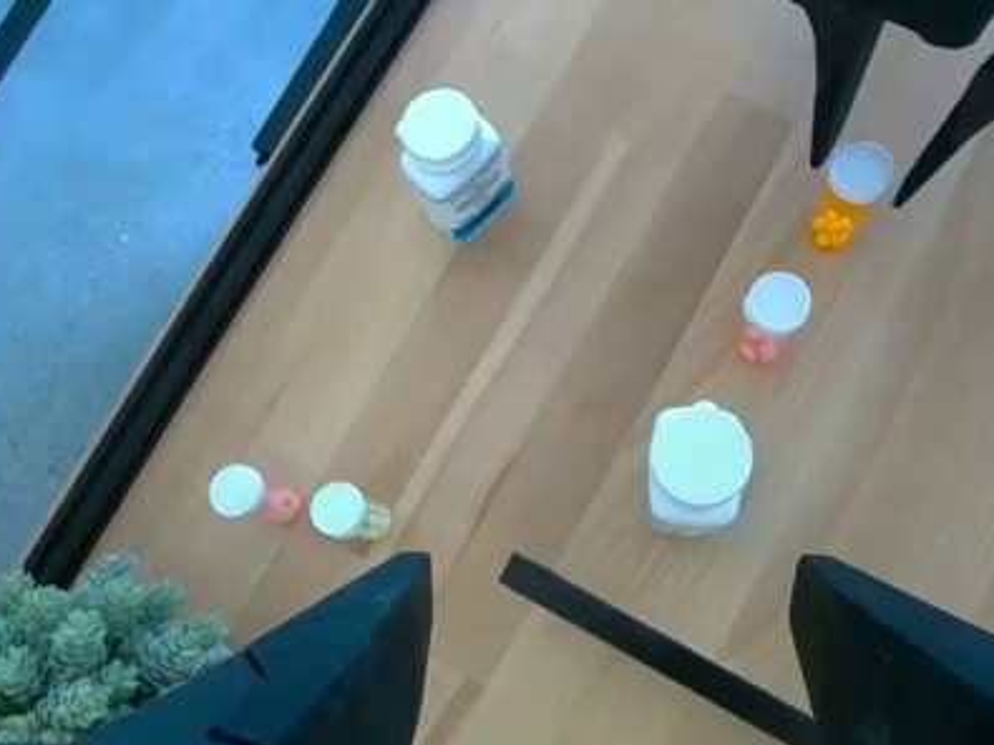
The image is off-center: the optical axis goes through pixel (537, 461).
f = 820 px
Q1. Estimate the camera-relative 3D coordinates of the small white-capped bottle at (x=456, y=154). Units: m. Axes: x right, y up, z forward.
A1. (-0.041, 0.154, 0.407)

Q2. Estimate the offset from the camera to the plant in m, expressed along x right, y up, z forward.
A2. (-0.196, -0.080, 0.334)

